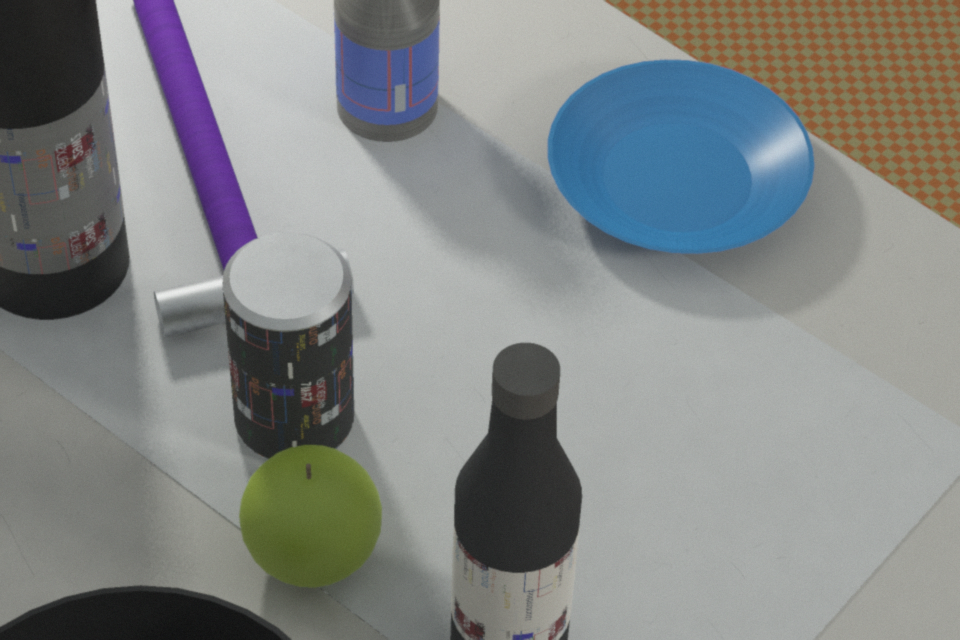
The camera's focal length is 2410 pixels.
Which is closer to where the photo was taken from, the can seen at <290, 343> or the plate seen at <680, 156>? can
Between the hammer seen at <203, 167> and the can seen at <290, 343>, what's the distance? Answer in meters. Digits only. 0.23
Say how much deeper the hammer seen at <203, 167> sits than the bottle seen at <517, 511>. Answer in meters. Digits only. 0.31
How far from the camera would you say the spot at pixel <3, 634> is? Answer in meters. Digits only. 1.10
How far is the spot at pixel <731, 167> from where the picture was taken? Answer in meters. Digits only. 1.45
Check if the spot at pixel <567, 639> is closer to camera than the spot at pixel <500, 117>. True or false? true
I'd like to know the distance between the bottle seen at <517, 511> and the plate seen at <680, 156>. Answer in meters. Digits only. 0.41
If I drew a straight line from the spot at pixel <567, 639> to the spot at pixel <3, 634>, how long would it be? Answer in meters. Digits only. 0.29
